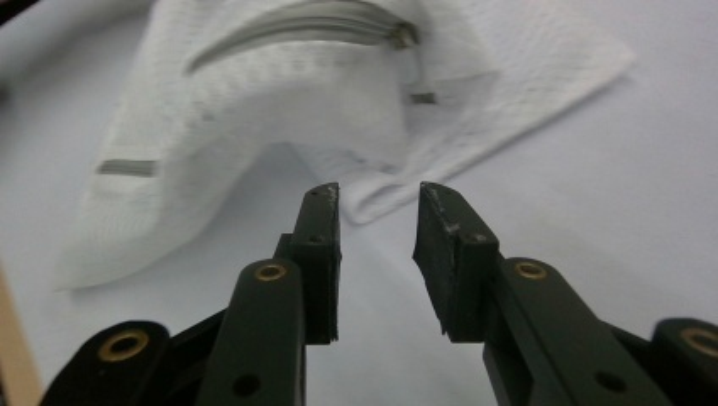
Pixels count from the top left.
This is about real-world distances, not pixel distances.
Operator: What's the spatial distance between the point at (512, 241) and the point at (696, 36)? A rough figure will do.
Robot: Approx. 14 cm
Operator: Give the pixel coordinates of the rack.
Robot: Not in frame
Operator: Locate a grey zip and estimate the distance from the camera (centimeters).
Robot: (297, 26), 14 cm
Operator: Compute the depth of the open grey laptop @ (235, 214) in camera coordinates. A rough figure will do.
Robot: Not in view
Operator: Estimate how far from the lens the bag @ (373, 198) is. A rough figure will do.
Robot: Approx. 18 cm
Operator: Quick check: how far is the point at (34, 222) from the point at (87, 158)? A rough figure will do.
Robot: Approx. 5 cm
